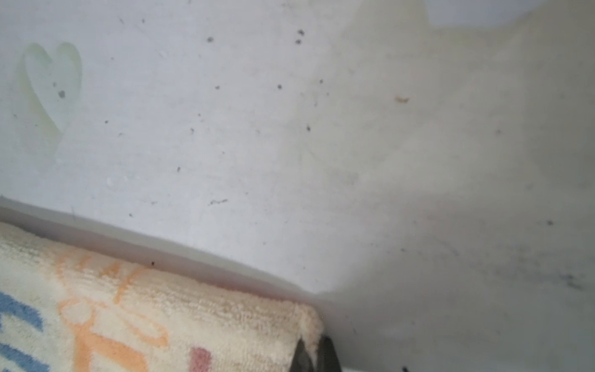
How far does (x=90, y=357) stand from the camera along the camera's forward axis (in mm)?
129

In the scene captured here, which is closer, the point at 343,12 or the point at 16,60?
the point at 343,12

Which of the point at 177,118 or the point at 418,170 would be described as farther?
the point at 177,118

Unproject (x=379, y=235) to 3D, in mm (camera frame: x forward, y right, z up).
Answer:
(83, 25, -14)

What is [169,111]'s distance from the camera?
105mm

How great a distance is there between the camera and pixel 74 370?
135 mm

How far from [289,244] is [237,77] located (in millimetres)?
54

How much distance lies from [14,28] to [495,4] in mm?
177

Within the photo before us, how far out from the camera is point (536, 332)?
0.071 metres

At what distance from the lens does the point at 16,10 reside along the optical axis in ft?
0.410

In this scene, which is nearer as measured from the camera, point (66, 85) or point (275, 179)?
point (275, 179)

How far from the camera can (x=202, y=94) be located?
99mm

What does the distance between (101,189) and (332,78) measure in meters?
0.105

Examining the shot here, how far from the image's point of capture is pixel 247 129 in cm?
9.4

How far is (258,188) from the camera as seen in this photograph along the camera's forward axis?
0.316 ft

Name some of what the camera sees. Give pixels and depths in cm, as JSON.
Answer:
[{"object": "towel", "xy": [94, 340], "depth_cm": 12.6}]

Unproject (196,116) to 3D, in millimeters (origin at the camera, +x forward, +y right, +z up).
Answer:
(101, -35, 22)
